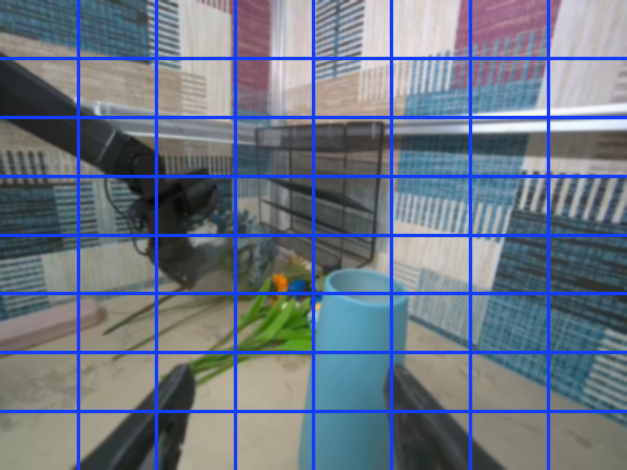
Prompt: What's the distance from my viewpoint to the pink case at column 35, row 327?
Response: 0.420 m

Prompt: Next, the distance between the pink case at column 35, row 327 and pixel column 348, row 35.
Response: 0.853 m

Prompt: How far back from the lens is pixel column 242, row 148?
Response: 0.806 m

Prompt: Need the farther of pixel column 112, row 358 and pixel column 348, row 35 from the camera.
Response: pixel column 348, row 35

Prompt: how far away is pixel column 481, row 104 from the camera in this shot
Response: 0.489 m

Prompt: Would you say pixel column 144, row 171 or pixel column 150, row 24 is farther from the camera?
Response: pixel column 150, row 24

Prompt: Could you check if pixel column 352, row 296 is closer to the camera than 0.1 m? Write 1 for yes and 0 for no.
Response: 0

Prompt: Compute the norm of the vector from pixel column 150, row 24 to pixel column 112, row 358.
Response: 0.671 m

